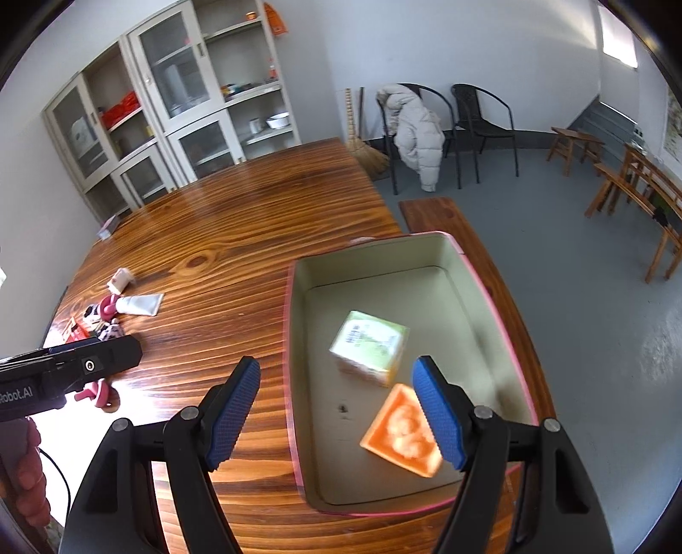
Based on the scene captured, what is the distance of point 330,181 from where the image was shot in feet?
1.646

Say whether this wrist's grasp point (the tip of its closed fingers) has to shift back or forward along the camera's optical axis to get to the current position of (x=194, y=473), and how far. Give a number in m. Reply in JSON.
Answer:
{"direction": "back", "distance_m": 0.081}

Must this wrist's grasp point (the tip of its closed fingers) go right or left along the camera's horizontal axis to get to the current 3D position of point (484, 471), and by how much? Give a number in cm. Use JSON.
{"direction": "right", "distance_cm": 3.8}

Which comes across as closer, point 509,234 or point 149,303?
point 149,303

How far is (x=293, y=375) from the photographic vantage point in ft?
0.662

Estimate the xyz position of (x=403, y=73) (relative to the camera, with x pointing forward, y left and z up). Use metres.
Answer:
(1.458, -0.534, 1.691)

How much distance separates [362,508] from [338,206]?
424 mm

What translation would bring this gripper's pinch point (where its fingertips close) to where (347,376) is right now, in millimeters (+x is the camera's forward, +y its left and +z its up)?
(114, -11, -46)

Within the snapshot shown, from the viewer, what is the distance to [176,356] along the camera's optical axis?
0.294 m

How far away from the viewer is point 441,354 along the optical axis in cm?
23.9

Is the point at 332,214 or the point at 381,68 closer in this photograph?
the point at 332,214

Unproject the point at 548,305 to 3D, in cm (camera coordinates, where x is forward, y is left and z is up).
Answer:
(99.7, -107.7, -7.3)

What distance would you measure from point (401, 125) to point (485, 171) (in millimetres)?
934

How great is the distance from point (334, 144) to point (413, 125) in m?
1.110

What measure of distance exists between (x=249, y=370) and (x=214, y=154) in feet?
5.970

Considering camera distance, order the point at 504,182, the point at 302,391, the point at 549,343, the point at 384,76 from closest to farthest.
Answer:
1. the point at 302,391
2. the point at 549,343
3. the point at 384,76
4. the point at 504,182

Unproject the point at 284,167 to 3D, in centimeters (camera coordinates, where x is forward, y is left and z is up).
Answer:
(59.8, 12.6, 31.0)

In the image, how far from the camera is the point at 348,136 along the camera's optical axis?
1828 mm

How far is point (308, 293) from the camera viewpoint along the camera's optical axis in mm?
315

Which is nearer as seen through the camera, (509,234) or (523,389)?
(523,389)

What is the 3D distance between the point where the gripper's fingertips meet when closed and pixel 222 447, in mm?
73

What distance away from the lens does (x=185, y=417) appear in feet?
0.226

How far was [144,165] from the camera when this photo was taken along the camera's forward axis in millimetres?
1357

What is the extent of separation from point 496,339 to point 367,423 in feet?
0.446

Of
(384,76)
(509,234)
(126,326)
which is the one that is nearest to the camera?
(126,326)

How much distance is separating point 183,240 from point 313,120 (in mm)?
1710

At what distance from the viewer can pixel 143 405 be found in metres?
0.252
